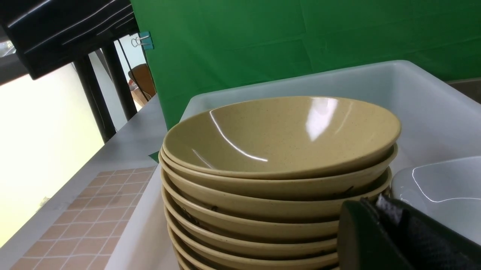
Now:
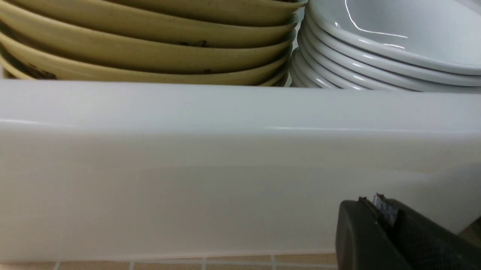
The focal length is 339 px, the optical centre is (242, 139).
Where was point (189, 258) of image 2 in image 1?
out of view
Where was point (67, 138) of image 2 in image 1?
out of view
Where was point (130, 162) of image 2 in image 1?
out of view
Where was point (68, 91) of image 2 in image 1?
out of view
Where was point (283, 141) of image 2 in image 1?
out of view
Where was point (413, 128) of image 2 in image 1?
out of view
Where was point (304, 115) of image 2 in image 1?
out of view
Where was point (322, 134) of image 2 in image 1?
out of view
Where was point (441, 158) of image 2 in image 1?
out of view
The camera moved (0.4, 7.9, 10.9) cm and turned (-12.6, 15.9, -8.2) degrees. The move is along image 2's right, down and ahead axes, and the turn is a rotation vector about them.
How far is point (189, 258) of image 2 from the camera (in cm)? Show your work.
Same point in image 1: out of view, so can't triangulate
Estimated depth: about 25.6 cm
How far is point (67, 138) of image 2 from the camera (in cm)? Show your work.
Same point in image 1: out of view, so can't triangulate
Estimated depth: about 15.2 cm
